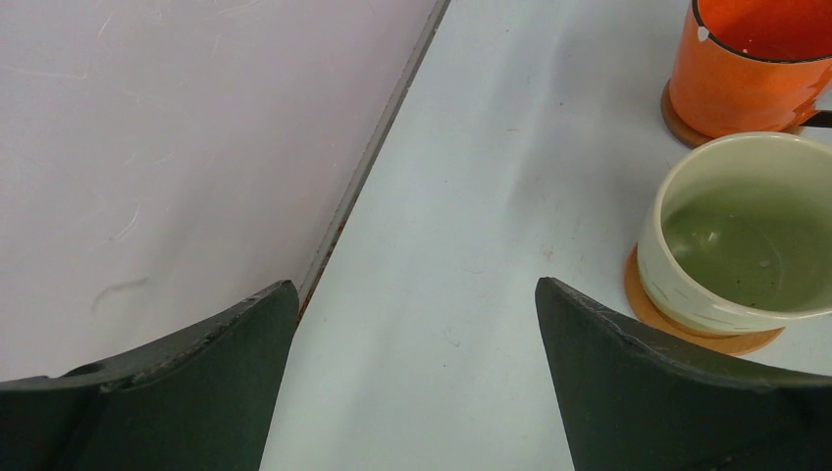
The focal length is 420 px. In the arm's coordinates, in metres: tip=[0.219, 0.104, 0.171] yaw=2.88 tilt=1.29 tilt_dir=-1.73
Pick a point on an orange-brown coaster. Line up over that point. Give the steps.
Orange-brown coaster: pixel (741, 345)
Where the gripper would land: (496, 350)
Offset right in the image ≈ 0.143 m
Offset up in the image ≈ -0.005 m
Image right, in the arm's axes = (cos(yaw), sin(yaw)) = (cos(2.88), sin(2.88)) = (-0.966, 0.259)
Image up, in the arm's axes = (-sin(yaw), cos(yaw)) = (-0.259, -0.966)
Move = offset right × image right + offset up × image up = 0.143 × (-0.966, 0.259) + (-0.005) × (-0.259, -0.966) = (-0.137, 0.042) m
Goal = tip + move = (0.219, 0.104) + (-0.137, 0.042) = (0.082, 0.146) m
Length of the move = √((-0.137)² + 0.042²) = 0.143 m
Already lined up (within 0.02 m)? 0.143 ≥ 0.02, so no
